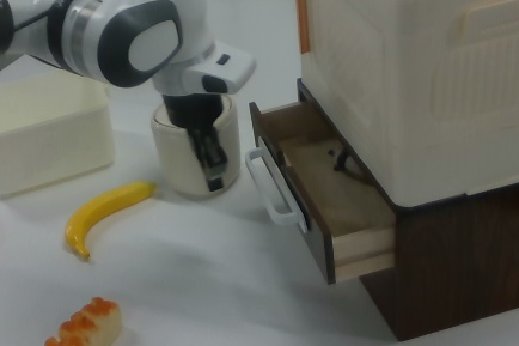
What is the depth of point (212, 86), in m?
0.854
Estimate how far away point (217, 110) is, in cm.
91.0
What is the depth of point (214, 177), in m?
0.991
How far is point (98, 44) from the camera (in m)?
0.751
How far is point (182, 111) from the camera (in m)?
0.896
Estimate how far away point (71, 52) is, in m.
0.785
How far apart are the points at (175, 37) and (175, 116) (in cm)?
13.9
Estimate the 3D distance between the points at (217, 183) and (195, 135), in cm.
8.9
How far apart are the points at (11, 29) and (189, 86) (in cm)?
21.2
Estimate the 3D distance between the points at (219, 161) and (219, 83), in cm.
11.5
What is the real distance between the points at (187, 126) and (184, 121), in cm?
0.8
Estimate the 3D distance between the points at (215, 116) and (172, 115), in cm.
5.4
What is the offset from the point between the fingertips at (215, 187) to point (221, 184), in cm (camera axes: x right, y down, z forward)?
0.8, -0.4, -1.7
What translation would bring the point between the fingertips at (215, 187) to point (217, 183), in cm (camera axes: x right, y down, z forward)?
0.1, -0.6, -2.0
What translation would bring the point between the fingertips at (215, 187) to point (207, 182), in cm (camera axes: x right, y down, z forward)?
-1.2, -0.7, -1.8
